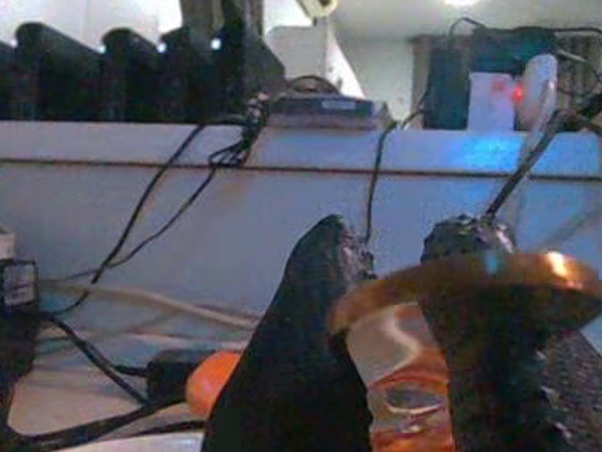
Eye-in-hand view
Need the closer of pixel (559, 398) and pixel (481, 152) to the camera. pixel (559, 398)
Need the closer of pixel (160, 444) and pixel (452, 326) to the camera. pixel (452, 326)
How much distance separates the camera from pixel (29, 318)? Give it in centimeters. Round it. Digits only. 59
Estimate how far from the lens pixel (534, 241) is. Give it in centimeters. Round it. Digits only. 53
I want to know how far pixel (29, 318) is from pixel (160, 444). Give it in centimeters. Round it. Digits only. 37
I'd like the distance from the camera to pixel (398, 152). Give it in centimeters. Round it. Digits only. 55
